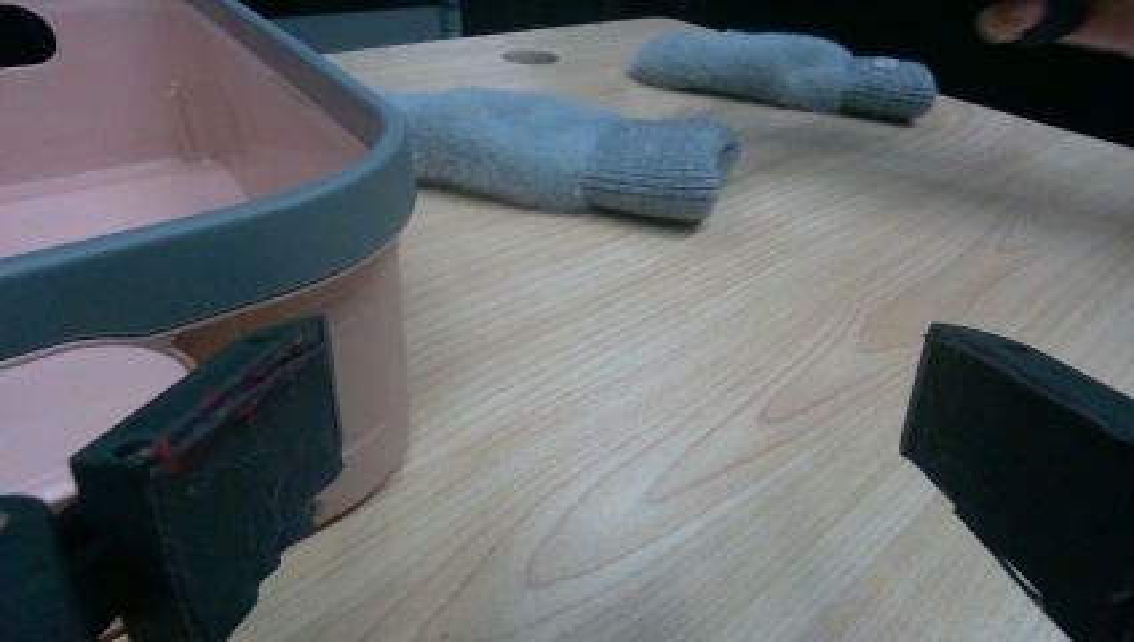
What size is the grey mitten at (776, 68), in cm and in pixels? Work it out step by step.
Real span ≈ 21.4 cm
Edge pixels: (639, 49), (933, 91)
Apparent span = √((933 − 639)² + (91 − 49)²) = 297 px
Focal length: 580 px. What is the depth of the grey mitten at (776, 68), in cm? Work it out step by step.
Depth = focal length × real span / apparent span = 580 × 21.4 / 297 = 41.8 cm
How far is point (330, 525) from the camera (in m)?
0.15
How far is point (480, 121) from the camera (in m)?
0.29
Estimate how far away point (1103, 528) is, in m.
0.06
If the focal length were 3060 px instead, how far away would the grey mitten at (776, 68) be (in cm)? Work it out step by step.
Depth = focal length × real span / apparent span = 3060 × 21.4 / 297 = 220.5 cm
